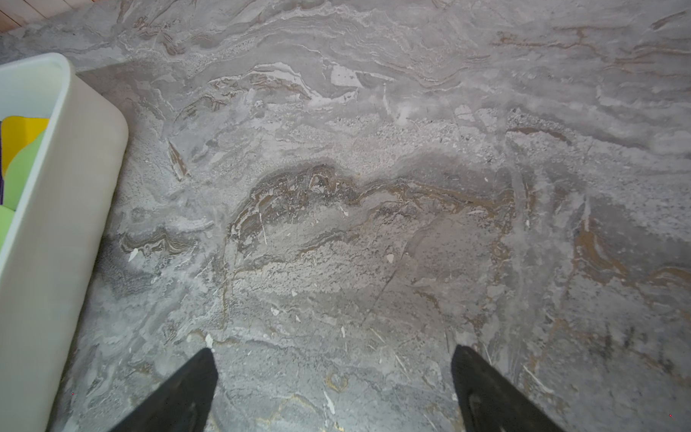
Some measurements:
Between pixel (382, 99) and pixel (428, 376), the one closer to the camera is pixel (428, 376).
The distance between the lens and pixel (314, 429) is 167 mm.
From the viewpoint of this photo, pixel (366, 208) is 200 mm away.
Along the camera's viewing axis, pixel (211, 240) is 222 mm out.
